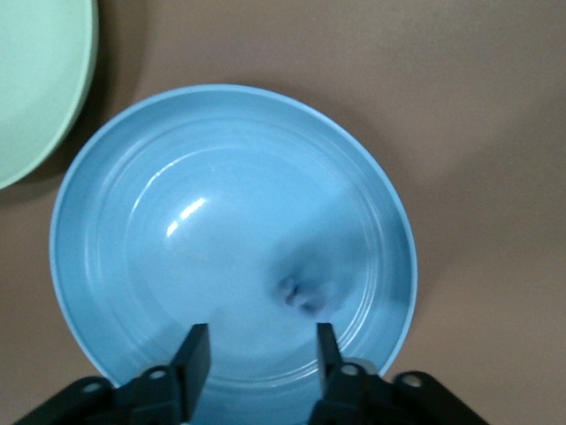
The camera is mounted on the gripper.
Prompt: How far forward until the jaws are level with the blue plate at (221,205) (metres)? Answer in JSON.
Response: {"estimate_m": 0.036}

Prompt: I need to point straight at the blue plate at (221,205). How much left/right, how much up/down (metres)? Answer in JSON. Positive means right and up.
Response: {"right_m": -0.024, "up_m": 0.061}

